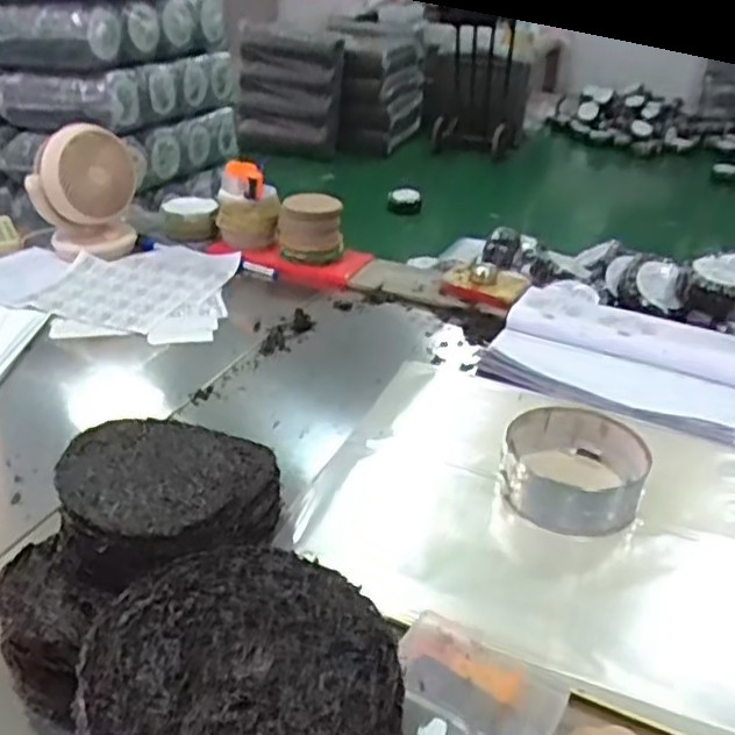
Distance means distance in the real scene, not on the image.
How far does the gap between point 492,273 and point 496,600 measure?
0.921 meters

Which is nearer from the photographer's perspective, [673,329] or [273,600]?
[273,600]

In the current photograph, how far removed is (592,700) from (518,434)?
44.5cm

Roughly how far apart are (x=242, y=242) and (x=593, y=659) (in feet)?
4.370

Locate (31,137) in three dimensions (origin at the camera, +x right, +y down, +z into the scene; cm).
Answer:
(-109.5, -74.9, 243.2)

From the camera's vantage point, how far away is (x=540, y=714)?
764 millimetres

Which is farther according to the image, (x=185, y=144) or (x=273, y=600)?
(x=185, y=144)

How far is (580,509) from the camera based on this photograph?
1078 mm

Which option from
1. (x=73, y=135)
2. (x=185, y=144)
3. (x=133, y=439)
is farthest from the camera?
(x=185, y=144)

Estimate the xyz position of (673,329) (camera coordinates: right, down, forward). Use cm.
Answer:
(67.0, -8.3, 163.0)

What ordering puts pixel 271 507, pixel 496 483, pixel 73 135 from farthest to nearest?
pixel 73 135 > pixel 496 483 > pixel 271 507

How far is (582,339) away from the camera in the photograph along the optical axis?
1.576 metres

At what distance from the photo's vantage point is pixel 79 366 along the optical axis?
1638 mm

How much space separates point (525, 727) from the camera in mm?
738

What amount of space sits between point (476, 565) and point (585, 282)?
4.795 ft

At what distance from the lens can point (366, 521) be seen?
1.097 meters

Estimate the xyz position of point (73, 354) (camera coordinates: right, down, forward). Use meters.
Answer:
(-0.629, -0.029, 1.597)

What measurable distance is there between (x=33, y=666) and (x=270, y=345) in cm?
85.6

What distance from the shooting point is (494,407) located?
54.33 inches

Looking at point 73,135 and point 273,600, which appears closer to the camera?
point 273,600

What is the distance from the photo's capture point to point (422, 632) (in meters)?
0.840

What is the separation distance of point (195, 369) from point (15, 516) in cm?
51.1

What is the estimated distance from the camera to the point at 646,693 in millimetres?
838
